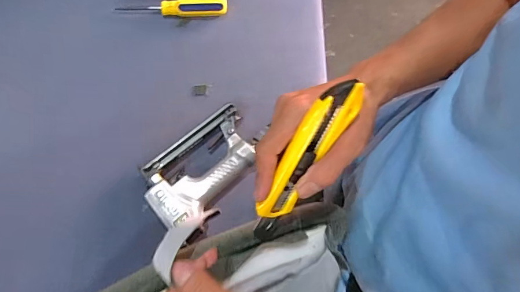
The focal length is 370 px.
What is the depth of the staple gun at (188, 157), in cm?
55.3
